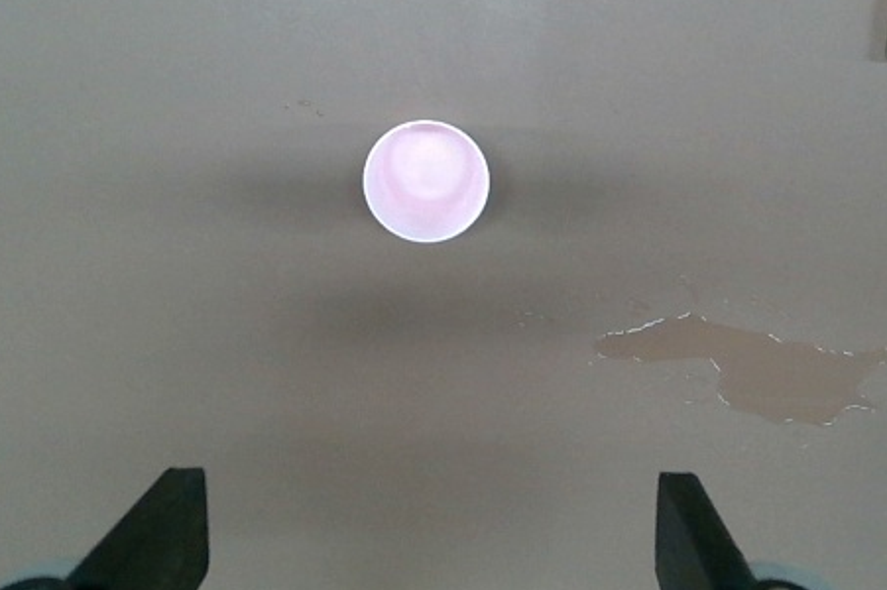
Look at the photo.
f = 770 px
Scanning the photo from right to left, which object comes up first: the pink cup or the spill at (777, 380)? The spill.
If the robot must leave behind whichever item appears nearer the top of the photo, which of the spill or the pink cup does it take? The spill.
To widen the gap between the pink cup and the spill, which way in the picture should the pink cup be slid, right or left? Left.
